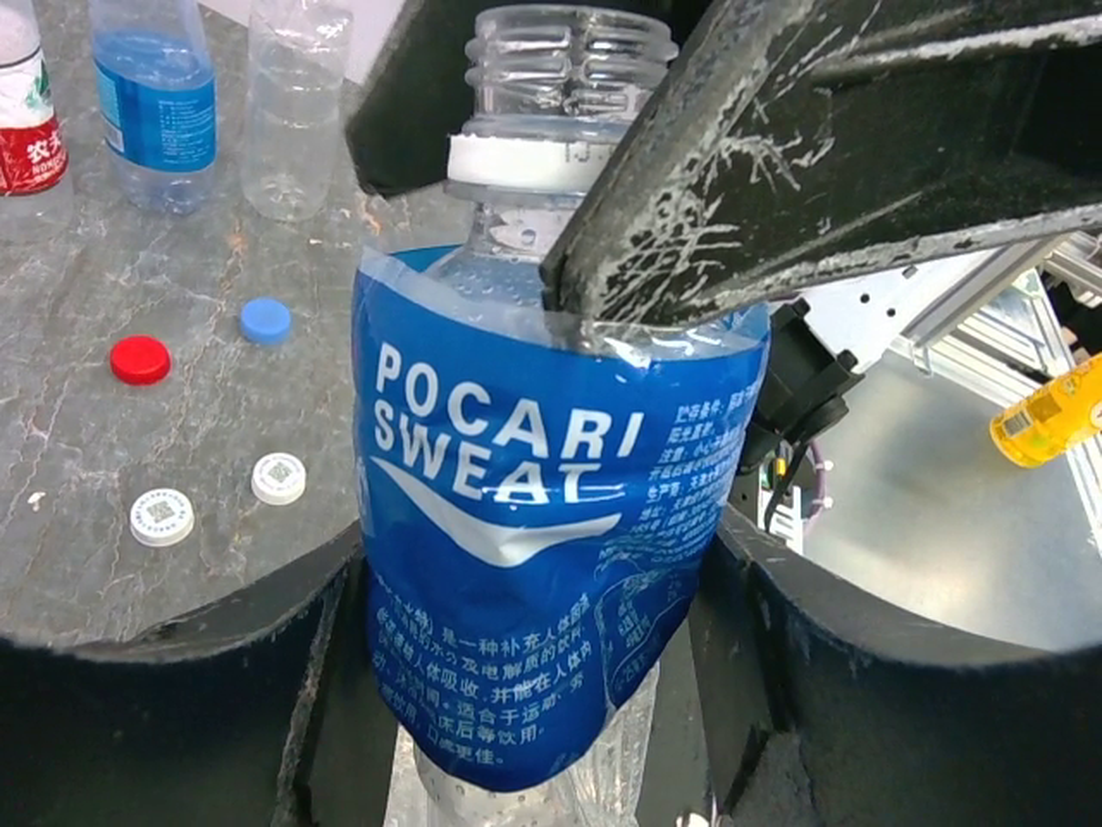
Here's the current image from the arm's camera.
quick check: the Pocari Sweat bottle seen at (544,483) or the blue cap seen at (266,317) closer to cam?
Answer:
Pocari Sweat bottle
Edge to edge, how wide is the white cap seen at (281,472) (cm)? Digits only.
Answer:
3.0
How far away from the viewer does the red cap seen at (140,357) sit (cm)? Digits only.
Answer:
41.1
